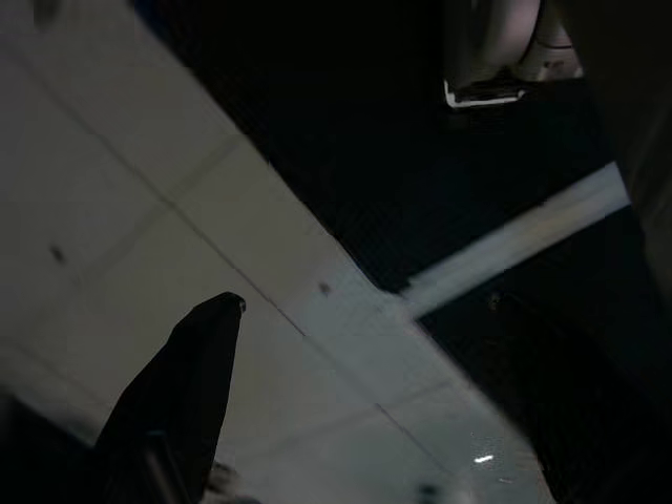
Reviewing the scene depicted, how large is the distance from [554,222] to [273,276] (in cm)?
48.9

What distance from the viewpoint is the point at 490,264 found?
2.329ft

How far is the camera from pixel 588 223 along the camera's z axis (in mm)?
636

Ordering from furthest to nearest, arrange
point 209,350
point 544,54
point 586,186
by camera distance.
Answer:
point 586,186 → point 544,54 → point 209,350

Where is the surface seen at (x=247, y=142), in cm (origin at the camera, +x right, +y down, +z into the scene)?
(-14.3, -16.9, 64.9)

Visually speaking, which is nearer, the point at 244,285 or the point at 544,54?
the point at 544,54

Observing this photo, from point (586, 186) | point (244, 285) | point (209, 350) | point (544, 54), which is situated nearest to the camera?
point (209, 350)

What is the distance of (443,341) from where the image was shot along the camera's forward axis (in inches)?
32.71

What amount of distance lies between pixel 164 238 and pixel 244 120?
12.05 inches

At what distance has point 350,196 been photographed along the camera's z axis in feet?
2.197

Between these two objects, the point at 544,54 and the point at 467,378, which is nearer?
the point at 544,54

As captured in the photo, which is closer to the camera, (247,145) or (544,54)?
(544,54)

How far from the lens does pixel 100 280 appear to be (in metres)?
0.861

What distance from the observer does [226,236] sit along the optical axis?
0.773 metres

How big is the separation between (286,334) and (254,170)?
0.366m

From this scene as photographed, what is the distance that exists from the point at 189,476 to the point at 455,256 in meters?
0.679

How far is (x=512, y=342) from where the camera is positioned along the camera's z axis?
0.100 metres

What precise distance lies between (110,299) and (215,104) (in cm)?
51.0

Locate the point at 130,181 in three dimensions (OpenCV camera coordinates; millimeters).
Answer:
(-366, -127, 741)

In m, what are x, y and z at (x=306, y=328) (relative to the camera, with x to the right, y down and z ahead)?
(-0.071, 0.150, 0.867)

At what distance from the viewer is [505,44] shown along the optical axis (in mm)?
347

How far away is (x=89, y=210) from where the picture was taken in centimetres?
78.9

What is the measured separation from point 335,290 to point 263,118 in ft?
1.124
